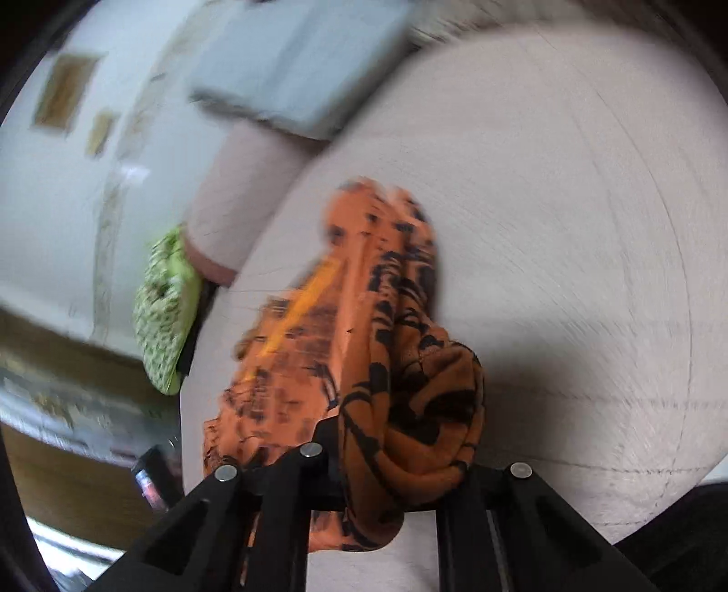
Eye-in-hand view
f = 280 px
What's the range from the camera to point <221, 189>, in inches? 21.7 inches.
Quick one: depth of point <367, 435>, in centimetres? 6.3 centimetres.
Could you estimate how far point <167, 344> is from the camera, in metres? 0.708 metres.
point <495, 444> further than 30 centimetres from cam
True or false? False.
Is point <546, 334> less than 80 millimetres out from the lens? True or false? False.
